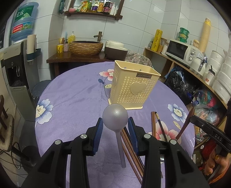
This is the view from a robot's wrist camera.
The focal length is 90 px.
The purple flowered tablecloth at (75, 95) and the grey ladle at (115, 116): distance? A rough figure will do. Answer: 26 centimetres
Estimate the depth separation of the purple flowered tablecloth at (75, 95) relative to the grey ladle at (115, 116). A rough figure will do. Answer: 20 centimetres
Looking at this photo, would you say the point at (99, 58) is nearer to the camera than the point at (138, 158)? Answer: no
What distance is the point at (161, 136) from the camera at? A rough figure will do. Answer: 25 centimetres
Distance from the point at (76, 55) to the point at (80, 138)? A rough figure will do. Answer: 93 centimetres
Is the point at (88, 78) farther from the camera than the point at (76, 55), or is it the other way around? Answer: the point at (76, 55)
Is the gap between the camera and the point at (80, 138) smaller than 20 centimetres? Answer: yes
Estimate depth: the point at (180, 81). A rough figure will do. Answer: 68 centimetres
